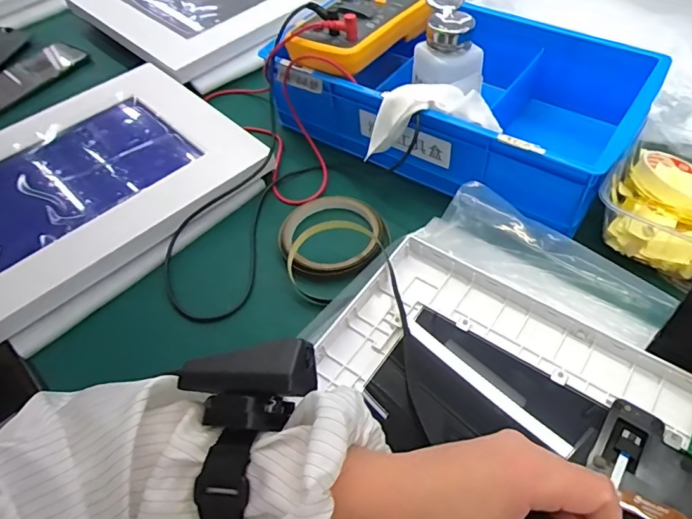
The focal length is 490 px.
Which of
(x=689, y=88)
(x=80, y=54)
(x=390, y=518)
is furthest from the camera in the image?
(x=80, y=54)

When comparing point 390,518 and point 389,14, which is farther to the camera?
point 389,14

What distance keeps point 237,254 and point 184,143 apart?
0.464ft

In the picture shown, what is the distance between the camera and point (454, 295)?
381 mm

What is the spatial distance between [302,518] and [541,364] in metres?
0.211

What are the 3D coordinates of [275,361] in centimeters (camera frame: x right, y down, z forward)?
(-3.5, 5.2, 25.0)

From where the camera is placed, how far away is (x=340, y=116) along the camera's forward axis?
19.09 inches

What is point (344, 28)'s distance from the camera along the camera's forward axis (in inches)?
17.53

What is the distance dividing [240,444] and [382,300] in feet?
0.611

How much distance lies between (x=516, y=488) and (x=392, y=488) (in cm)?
5.4

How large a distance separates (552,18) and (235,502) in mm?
621

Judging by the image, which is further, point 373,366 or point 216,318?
point 216,318

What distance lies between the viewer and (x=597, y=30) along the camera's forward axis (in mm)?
569

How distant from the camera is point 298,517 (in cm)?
20.2

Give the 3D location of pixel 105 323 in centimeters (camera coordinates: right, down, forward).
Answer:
(-20.2, 5.4, 42.4)

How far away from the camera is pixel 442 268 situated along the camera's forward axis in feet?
1.288

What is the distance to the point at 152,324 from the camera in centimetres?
43.5

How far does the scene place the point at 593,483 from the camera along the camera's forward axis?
19.8cm

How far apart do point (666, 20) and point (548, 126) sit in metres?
0.248

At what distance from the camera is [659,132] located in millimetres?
467

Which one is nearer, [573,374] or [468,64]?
[573,374]

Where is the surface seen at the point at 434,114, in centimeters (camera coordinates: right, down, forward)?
(7.4, -12.2, 40.7)

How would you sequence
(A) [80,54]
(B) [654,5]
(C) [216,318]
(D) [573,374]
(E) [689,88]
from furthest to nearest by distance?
(A) [80,54], (B) [654,5], (E) [689,88], (C) [216,318], (D) [573,374]
